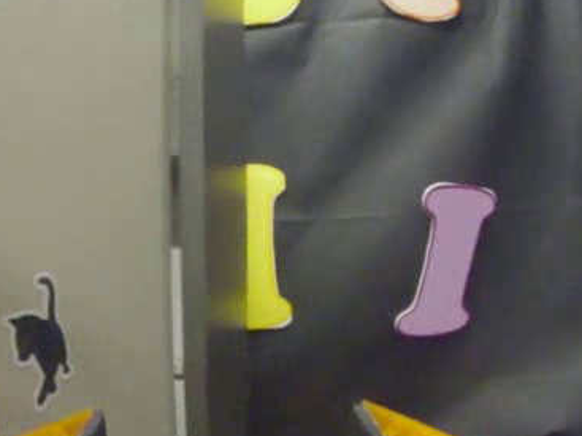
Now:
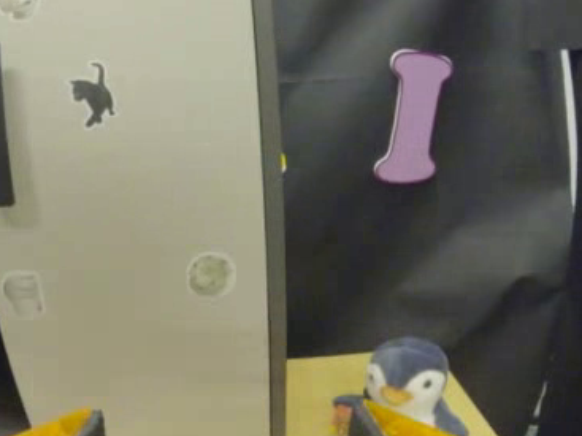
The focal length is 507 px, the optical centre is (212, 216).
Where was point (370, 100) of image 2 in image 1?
[397, 243]
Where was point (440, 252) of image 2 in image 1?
[464, 409]
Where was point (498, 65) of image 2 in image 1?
[550, 197]
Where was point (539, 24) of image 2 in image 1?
out of view
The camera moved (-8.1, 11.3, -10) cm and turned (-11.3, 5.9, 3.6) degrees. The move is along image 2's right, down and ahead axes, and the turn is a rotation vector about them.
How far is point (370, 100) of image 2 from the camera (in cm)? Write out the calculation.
Same point in image 1: (397, 243)
Lens distortion: too large to triangulate
Estimated depth ≈ 84.4 cm
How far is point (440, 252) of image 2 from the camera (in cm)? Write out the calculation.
Same point in image 1: (464, 409)
Lens distortion: too large to triangulate
Estimated depth ≈ 92.5 cm
